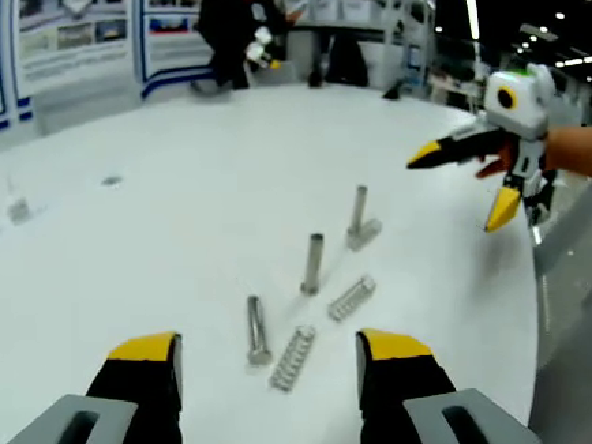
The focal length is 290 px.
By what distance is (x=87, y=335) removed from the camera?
0.177m

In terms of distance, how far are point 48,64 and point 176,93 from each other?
1.127 meters

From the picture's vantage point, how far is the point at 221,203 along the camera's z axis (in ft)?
1.194

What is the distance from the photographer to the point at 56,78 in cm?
123.0

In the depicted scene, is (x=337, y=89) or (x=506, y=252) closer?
(x=506, y=252)

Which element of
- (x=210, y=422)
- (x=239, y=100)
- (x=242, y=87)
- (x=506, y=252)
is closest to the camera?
(x=210, y=422)

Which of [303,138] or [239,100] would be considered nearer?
[303,138]

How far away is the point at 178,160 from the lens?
1.581 feet

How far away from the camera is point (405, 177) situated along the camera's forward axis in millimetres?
475

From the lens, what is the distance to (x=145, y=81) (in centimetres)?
181.5

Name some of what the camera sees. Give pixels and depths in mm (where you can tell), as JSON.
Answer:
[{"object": "flat pin", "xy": [255, 330], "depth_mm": 203}, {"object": "spring", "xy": [293, 357], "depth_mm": 195}, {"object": "person", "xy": [233, 17]}]

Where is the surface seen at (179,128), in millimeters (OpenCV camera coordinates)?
(-290, -233, 657)

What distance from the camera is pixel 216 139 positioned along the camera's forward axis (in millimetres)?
591

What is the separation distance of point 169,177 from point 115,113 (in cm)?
69.6

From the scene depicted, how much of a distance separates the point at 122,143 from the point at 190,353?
563mm

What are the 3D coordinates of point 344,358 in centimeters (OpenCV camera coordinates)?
(3.8, 10.1, 19.6)

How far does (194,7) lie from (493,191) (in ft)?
8.194

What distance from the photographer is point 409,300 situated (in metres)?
0.245
